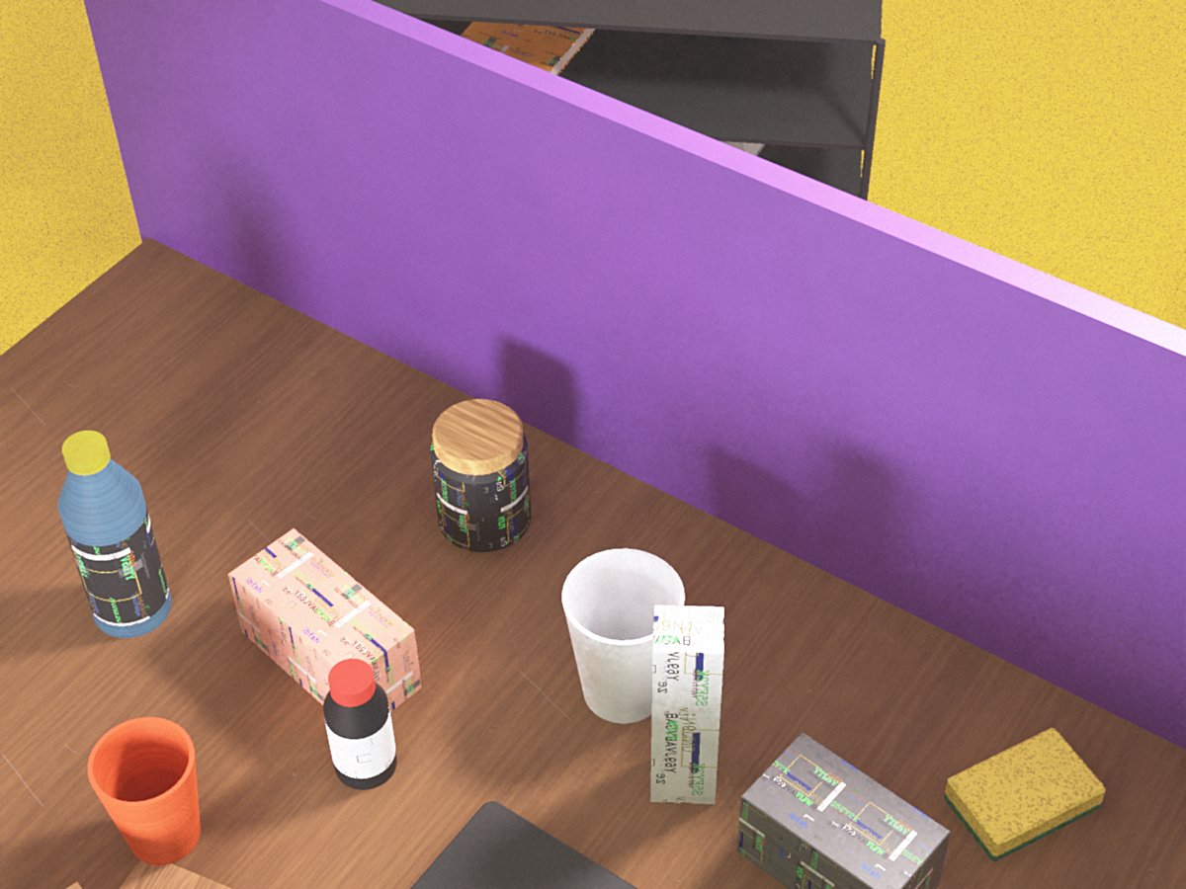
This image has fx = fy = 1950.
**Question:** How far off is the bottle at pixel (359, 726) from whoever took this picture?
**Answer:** approximately 1.30 meters

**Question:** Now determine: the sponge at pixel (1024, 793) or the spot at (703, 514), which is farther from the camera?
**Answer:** the spot at (703, 514)

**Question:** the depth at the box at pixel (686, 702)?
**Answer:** approximately 1.25 meters

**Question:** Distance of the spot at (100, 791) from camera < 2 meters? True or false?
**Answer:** true

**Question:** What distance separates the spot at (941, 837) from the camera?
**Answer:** approximately 1.24 meters

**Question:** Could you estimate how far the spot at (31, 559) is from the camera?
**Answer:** approximately 1.50 meters

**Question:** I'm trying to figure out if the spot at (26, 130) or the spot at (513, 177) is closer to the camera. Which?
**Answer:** the spot at (513, 177)

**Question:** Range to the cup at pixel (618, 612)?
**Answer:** approximately 1.39 meters

